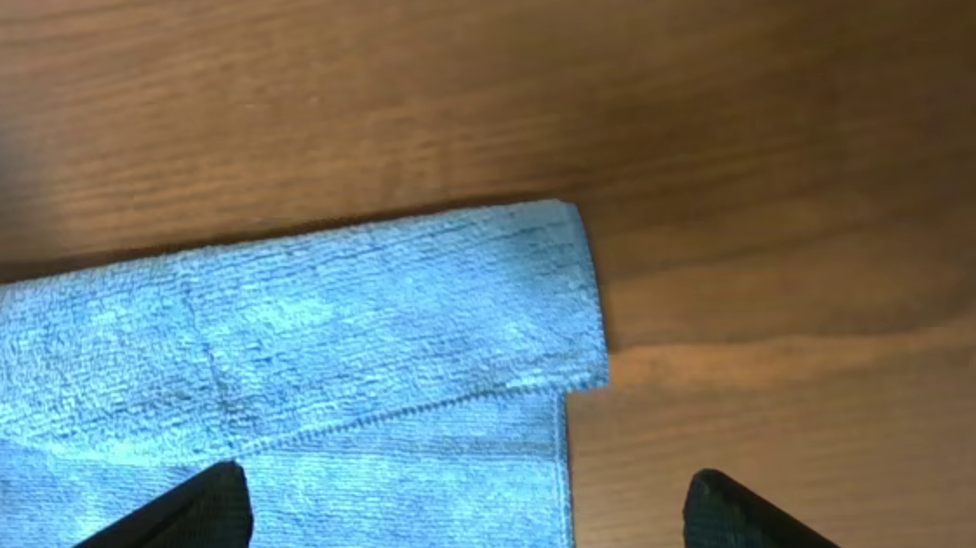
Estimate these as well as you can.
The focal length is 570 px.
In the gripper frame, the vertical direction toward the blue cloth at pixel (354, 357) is down.
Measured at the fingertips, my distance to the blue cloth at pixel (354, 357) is 12.4 centimeters.
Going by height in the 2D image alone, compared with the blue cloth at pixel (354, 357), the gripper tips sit lower.
